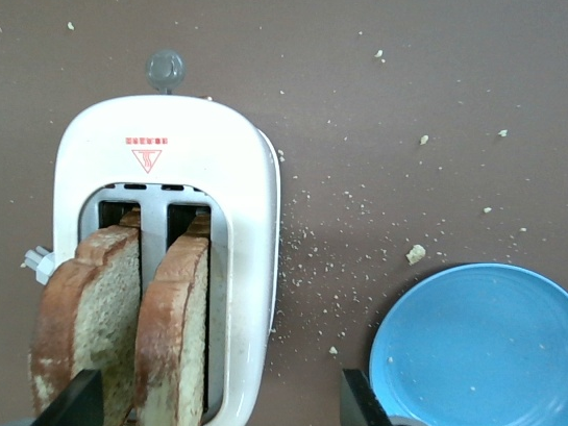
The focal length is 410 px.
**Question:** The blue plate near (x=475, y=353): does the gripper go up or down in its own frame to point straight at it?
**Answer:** Down.

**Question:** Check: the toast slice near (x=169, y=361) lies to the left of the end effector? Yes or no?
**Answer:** Yes.

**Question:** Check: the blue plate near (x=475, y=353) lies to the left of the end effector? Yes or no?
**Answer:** No.

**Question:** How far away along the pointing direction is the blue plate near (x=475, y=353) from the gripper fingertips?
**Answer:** Approx. 21.0 cm.

